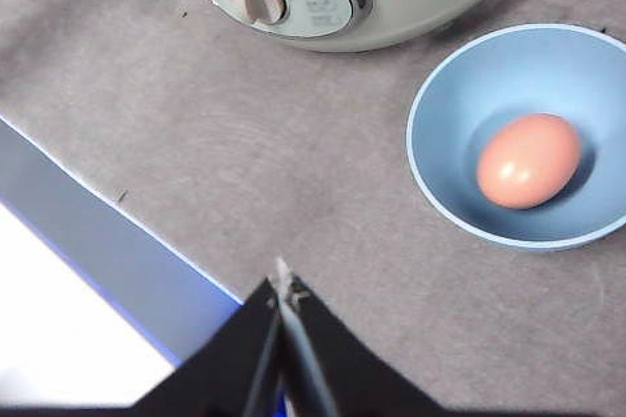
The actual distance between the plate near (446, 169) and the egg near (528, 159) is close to 0.044 metres.
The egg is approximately 0.057 metres in width.
